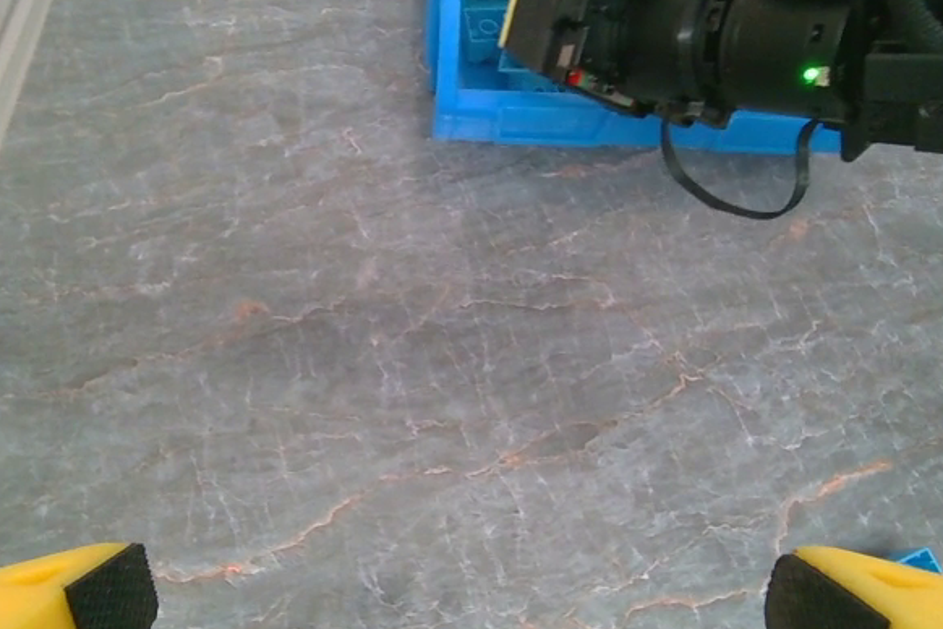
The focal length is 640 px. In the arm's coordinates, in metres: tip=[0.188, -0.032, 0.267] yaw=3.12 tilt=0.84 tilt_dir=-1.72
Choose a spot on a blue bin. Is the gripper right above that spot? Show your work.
Blue bin: pixel (485, 99)
Where the gripper would land: (397, 590)
Error right in the picture ≈ 0.043 m
Error up in the picture ≈ 0.280 m
Picture right, in the arm's axes = (cos(yaw), sin(yaw)) = (cos(3.12), sin(3.12)) = (-1.000, 0.022)
Picture up, in the arm's axes = (-sin(yaw), cos(yaw)) = (-0.022, -1.000)
Move = error right × picture right + error up × picture up = 0.043 × (-1.000, 0.022) + 0.280 × (-0.022, -1.000) = (-0.049, -0.279) m
New position = tip + move = (0.188, -0.032) + (-0.049, -0.279) = (0.139, -0.311) m
Length of the move = √((-0.049)² + (-0.279)²) = 0.283 m
Lined up (within 0.02 m)? 0.283 ≥ 0.02, so no
